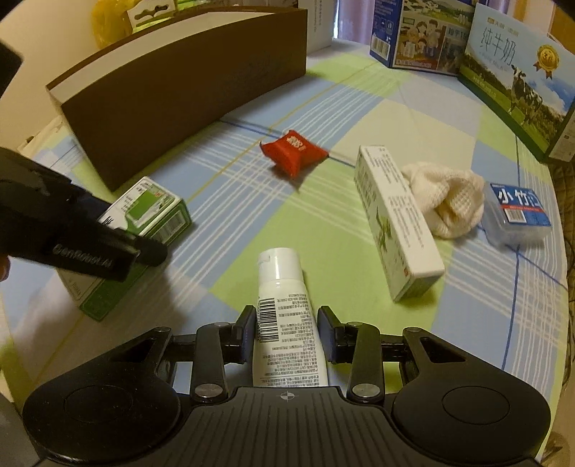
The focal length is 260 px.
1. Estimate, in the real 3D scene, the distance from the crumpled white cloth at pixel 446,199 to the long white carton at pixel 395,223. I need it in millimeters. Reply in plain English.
A straight line from the crumpled white cloth at pixel 446,199 to the long white carton at pixel 395,223 would be 62 mm long.
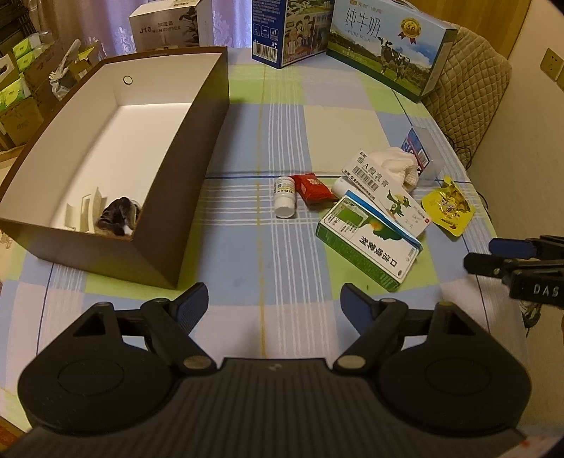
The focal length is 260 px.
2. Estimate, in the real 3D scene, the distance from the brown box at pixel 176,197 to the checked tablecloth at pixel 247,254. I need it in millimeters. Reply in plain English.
A straight line from the brown box at pixel 176,197 to the checked tablecloth at pixel 247,254 would be 100 mm long.
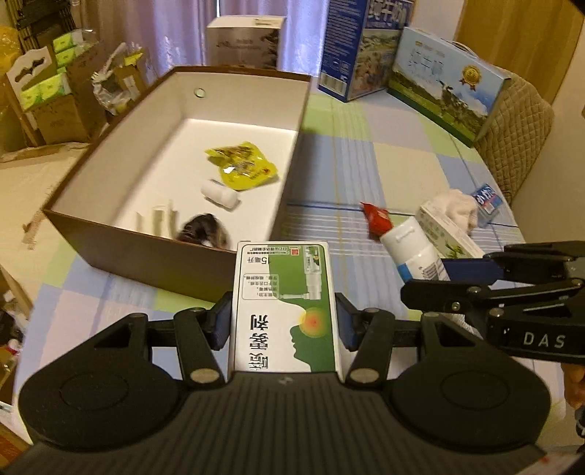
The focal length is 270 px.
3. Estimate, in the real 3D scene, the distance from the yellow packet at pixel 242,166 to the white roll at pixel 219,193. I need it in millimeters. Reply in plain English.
A straight line from the yellow packet at pixel 242,166 to the white roll at pixel 219,193 would be 67 mm long.
